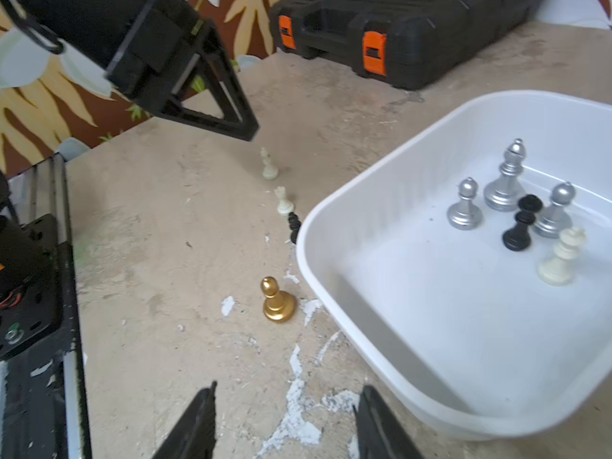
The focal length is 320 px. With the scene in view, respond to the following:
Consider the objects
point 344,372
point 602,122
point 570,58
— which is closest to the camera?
point 344,372

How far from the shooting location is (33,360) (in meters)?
0.275

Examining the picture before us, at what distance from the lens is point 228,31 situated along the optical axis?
0.626m

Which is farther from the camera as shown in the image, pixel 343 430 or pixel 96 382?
pixel 96 382

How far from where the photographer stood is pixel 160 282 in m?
0.309

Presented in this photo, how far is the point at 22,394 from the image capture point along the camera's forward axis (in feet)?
0.838

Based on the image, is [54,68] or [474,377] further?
[54,68]

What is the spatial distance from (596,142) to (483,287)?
134 millimetres

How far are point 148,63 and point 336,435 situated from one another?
9.15 inches

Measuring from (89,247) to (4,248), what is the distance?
7.9cm

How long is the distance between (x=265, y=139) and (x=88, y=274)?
0.875 ft

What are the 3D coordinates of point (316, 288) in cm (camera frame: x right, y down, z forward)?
(0.5, 3.2, 19.0)

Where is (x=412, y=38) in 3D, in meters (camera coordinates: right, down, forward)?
(0.126, -0.213, 0.388)

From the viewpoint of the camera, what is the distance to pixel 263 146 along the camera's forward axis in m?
0.429

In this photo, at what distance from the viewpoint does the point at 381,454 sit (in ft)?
0.246

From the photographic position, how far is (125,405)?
236 millimetres

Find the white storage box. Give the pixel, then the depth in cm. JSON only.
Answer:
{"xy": [471, 332], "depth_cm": 22.2}

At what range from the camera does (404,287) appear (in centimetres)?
25.2

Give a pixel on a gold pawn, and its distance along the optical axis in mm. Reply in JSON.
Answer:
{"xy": [277, 301], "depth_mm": 249}
